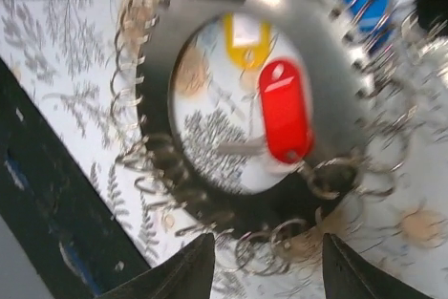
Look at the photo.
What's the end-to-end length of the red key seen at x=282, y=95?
around 4.9 centimetres
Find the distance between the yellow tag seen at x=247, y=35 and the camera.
around 17.9 centimetres
